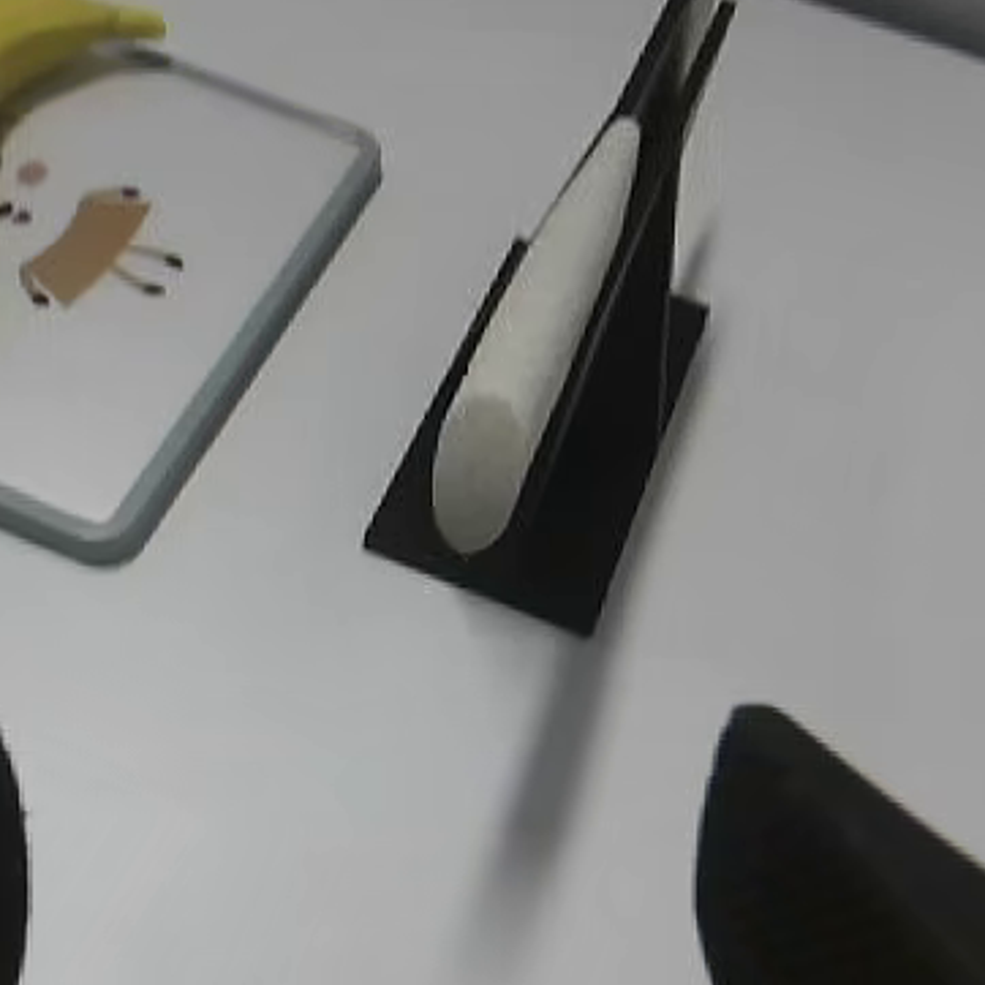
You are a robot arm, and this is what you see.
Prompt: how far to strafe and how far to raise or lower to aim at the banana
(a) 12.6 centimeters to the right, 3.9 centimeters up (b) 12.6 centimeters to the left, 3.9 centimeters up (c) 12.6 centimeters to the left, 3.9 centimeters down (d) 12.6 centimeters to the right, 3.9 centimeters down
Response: b

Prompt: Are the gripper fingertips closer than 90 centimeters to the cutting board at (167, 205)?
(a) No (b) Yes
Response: b

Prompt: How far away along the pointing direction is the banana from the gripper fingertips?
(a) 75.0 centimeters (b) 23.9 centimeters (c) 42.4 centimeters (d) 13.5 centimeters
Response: c

